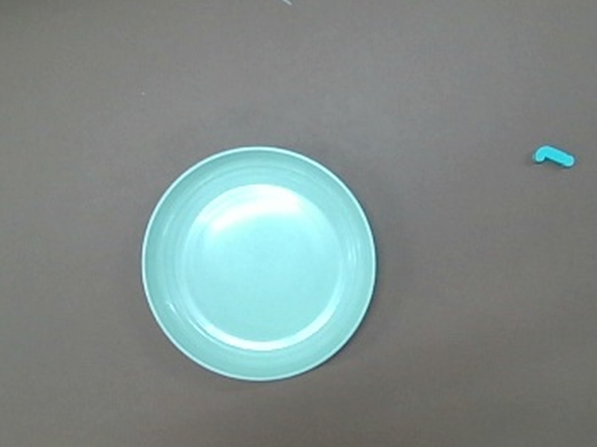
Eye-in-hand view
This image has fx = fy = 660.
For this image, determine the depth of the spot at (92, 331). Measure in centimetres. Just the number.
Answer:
58.2
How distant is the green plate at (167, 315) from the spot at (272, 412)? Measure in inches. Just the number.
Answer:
5.0
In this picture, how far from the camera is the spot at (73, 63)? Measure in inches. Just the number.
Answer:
23.1
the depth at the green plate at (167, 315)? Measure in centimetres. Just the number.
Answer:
55.7
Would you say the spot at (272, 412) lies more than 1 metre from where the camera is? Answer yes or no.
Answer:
no
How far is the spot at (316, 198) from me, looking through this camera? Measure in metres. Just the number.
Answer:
0.564
